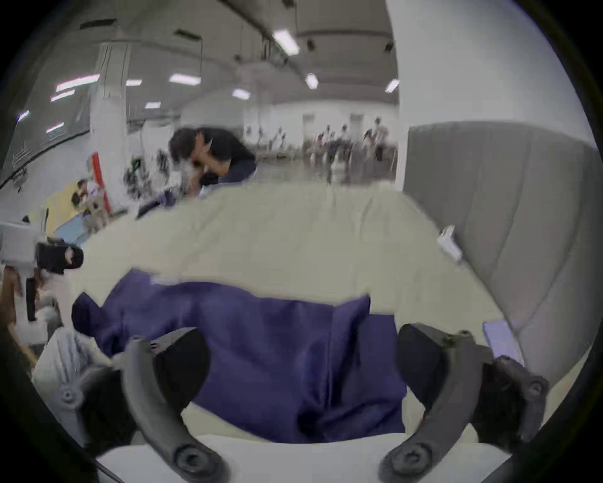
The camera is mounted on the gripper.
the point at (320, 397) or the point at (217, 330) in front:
point at (320, 397)
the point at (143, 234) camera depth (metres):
0.60
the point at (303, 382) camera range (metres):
0.19
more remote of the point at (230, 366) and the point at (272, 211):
point at (272, 211)
